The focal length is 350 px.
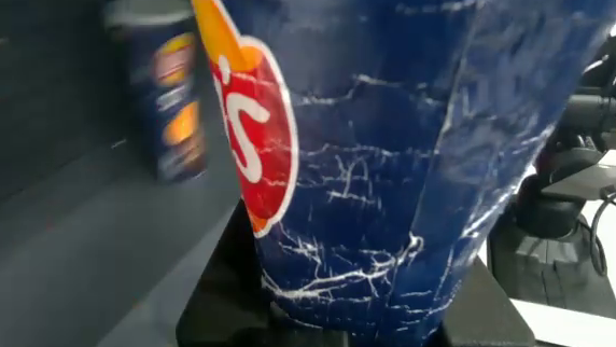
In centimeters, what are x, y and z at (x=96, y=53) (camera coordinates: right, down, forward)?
(-22.5, -12.7, 37.1)

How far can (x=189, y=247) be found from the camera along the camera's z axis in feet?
1.233

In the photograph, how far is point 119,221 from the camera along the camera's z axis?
38.7 centimetres

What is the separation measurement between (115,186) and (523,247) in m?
0.529

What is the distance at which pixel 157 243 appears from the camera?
14.70 inches

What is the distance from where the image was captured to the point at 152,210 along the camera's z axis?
407 mm

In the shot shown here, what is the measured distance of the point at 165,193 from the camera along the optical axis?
1.419 ft

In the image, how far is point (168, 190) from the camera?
17.20 inches

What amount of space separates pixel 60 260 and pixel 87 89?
0.179 m

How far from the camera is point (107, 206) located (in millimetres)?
402

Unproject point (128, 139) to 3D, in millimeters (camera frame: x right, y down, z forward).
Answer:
(-228, -43, 445)

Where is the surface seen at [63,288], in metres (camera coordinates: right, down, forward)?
(-0.226, 0.106, 0.317)

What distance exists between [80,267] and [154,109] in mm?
173

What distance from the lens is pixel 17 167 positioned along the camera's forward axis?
33.2cm

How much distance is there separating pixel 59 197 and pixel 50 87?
0.121 meters

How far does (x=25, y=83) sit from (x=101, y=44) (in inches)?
3.47

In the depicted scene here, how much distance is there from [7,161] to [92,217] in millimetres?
97

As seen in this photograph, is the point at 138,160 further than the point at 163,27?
Yes

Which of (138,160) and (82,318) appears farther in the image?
(138,160)

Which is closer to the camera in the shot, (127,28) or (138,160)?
(127,28)

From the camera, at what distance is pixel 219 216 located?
1.370 feet
